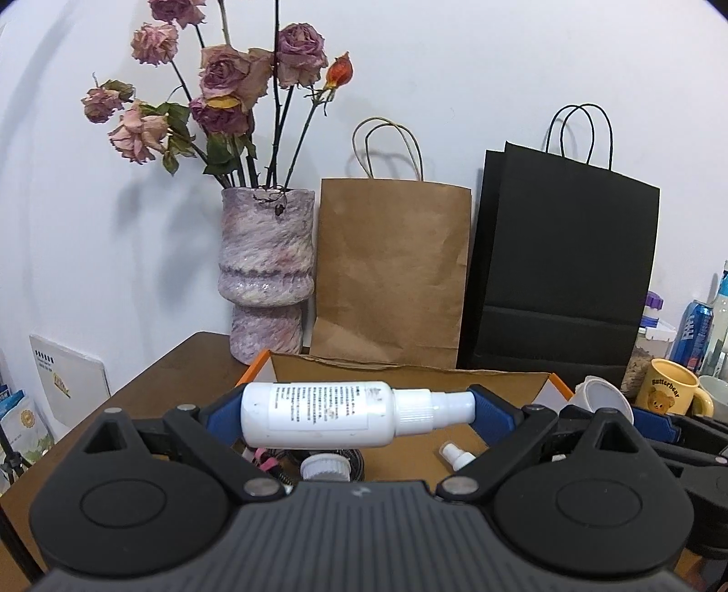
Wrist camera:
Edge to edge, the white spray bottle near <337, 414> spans 1 inch.
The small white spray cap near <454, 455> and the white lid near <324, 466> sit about 5 inches from each other.
